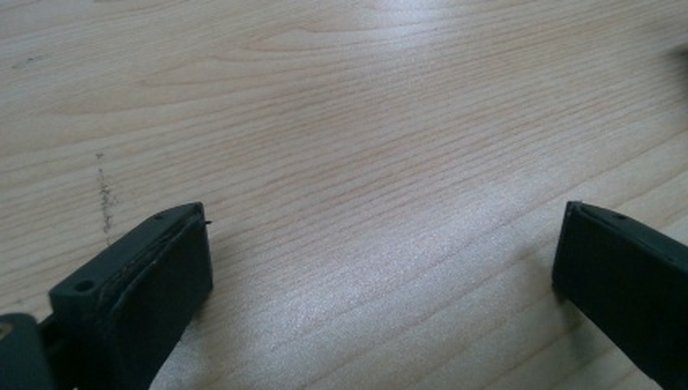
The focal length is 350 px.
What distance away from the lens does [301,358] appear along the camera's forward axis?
8.7 centimetres

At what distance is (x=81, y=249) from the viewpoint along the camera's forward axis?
10.0cm

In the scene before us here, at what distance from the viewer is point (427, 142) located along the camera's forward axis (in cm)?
11.4

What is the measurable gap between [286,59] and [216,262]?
0.08 m

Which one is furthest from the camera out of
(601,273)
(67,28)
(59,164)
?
(67,28)

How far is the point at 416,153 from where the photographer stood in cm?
11.2

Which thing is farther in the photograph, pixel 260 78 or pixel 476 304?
pixel 260 78

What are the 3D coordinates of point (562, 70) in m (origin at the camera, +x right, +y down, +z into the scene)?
(0.079, -0.045, 0.127)

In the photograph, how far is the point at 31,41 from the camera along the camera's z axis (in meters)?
0.14

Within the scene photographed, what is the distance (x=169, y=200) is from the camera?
106 millimetres

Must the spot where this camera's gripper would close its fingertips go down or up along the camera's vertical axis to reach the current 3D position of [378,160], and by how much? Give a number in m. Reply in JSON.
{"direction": "up", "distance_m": 0.019}

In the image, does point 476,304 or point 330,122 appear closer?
point 476,304

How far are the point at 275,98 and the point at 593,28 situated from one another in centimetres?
12.7

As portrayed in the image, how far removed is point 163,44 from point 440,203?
0.12 meters

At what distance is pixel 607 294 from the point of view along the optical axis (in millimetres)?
68

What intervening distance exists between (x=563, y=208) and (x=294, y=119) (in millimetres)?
88

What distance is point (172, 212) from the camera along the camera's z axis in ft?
0.25

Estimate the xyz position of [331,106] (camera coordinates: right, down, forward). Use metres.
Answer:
(-0.004, -0.030, 0.121)

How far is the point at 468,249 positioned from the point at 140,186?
0.327 ft

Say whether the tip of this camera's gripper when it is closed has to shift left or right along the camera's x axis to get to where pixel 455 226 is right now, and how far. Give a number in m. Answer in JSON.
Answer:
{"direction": "right", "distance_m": 0.022}

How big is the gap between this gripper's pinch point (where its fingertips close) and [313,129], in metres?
0.04

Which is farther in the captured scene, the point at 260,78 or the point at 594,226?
the point at 260,78

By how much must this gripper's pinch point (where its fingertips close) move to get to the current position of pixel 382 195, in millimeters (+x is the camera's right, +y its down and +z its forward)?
(2, -7, -8)

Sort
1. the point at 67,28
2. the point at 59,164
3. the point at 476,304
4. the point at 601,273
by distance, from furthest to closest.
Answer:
the point at 67,28 → the point at 59,164 → the point at 476,304 → the point at 601,273

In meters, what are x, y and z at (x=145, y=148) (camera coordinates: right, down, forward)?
(-0.065, -0.015, 0.114)

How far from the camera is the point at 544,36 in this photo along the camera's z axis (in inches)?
5.32

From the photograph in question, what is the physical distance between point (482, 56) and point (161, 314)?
0.13 metres
